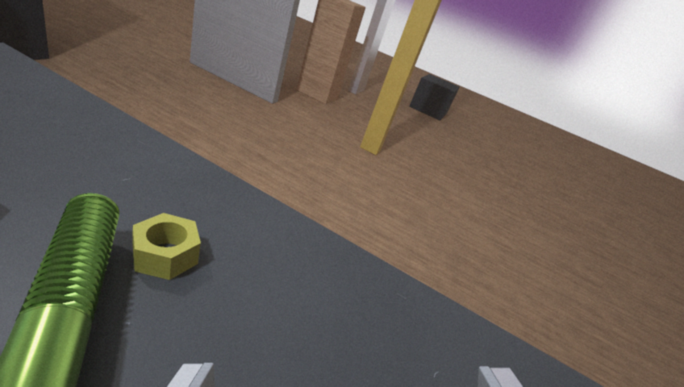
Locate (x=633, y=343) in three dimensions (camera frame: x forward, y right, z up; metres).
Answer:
(1.271, 1.014, -0.521)

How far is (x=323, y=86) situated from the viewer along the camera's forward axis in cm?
226.1

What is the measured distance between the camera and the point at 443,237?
4.773 ft

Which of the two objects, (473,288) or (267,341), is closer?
(267,341)

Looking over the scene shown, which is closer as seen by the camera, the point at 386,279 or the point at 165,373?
the point at 165,373

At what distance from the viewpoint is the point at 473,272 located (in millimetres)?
1322

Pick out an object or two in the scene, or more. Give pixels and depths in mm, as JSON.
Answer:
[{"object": "nut", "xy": [165, 257], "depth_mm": 151}, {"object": "bolt", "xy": [62, 298], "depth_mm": 114}]

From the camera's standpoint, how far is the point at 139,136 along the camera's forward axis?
0.241 meters

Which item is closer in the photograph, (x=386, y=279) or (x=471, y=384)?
(x=471, y=384)

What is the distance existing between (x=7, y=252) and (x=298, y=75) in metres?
2.638

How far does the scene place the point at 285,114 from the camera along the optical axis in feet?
6.525

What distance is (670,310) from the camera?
5.014 feet

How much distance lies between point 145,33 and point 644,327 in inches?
119.36

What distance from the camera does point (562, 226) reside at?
6.190ft

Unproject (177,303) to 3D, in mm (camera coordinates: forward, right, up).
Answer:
(151, -68, -45)

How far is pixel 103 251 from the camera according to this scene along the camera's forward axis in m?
0.137

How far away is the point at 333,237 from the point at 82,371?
0.425 ft

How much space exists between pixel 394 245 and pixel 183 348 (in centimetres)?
120.9
